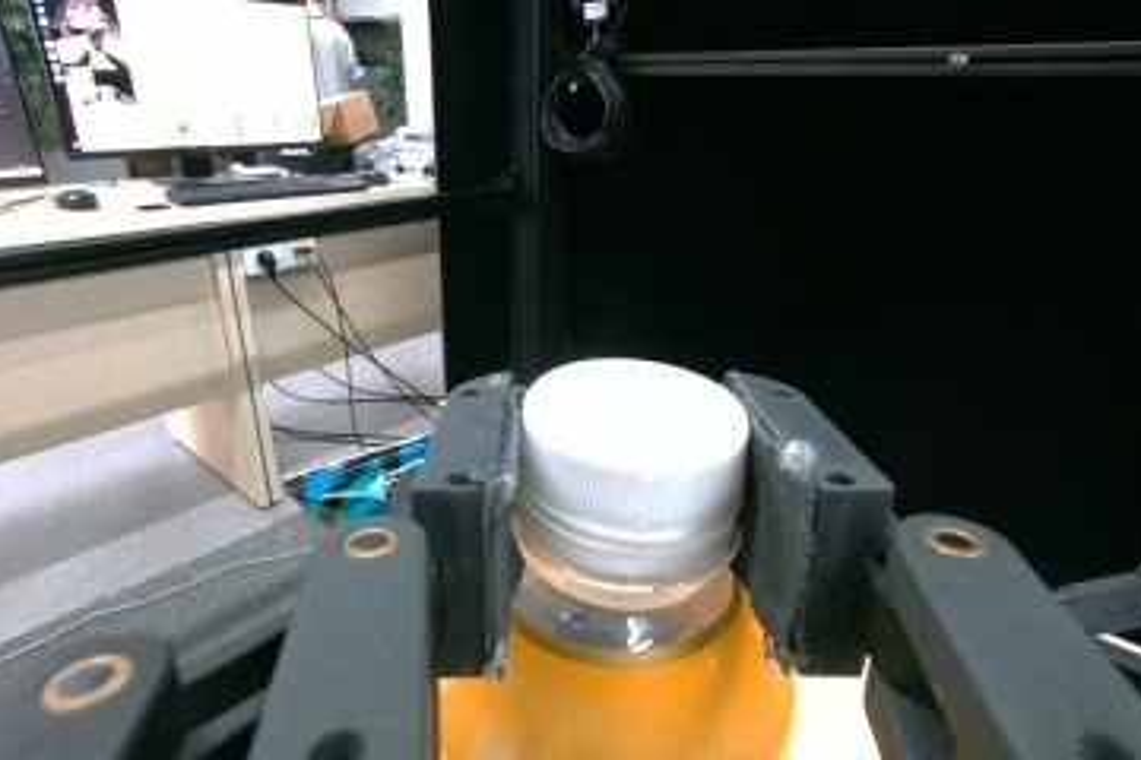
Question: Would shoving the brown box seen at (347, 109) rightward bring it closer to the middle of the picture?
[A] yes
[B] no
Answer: [A] yes

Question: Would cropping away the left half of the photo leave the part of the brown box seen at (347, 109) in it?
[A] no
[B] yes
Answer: [A] no

